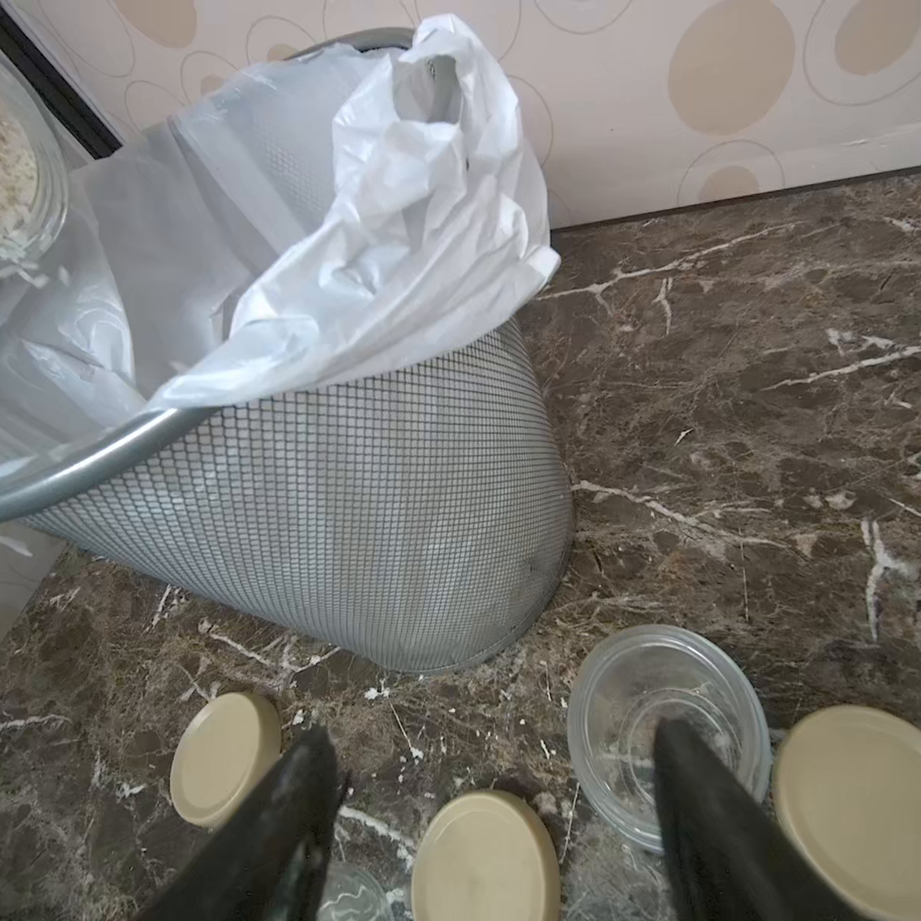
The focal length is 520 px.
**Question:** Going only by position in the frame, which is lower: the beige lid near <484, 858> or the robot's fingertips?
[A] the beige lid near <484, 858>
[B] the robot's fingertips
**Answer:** [A] the beige lid near <484, 858>

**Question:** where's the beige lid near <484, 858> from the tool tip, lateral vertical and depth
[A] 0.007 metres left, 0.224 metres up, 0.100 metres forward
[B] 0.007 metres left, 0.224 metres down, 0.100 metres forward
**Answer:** [B] 0.007 metres left, 0.224 metres down, 0.100 metres forward

